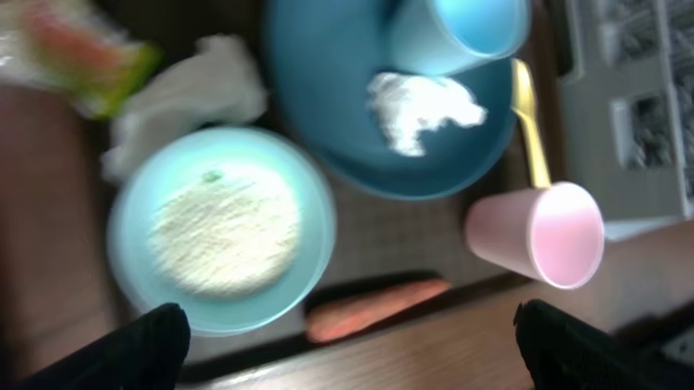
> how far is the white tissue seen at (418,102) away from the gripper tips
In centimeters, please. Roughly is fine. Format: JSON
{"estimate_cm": 21}
